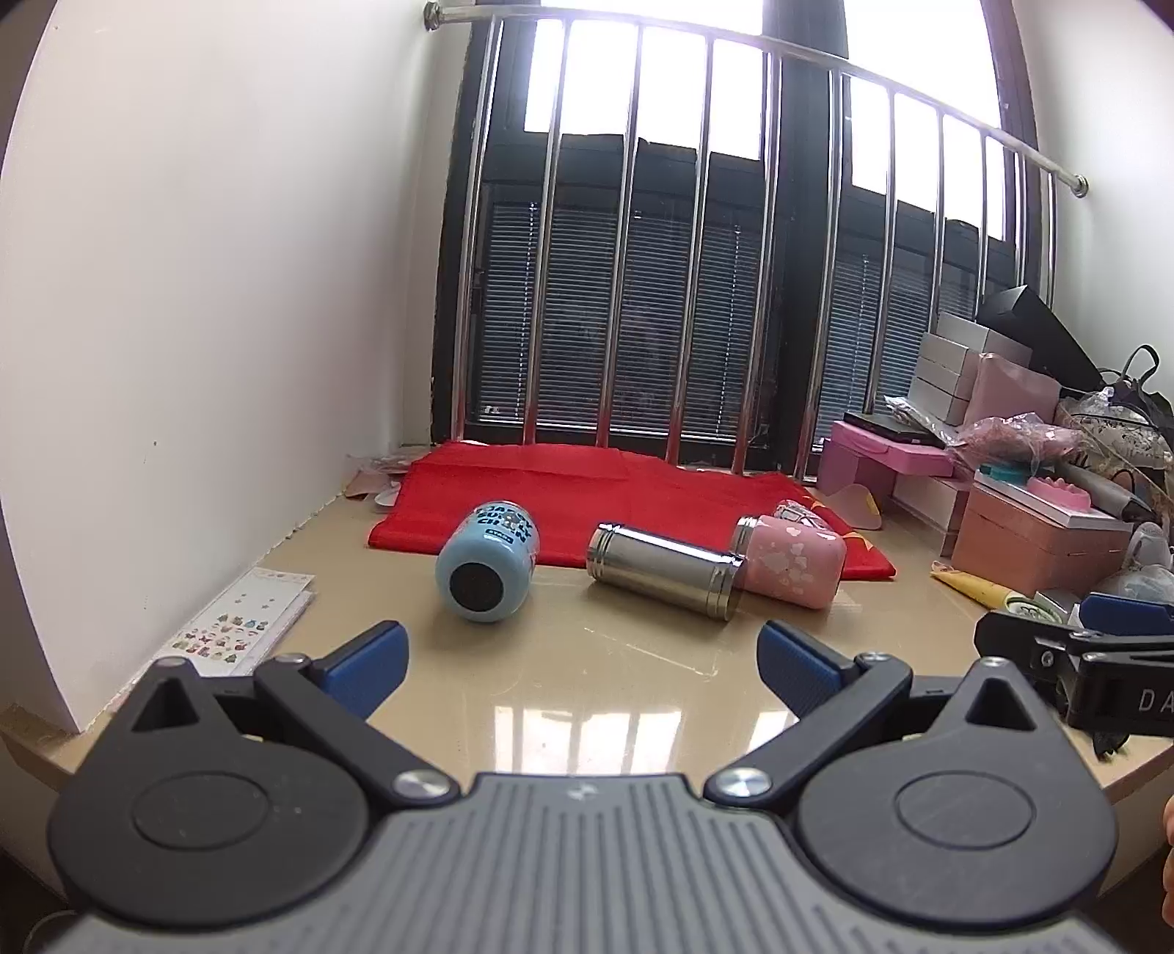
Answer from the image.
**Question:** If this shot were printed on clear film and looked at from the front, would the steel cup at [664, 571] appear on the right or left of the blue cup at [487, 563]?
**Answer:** right

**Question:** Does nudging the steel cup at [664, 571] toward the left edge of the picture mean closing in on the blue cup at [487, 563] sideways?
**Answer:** yes

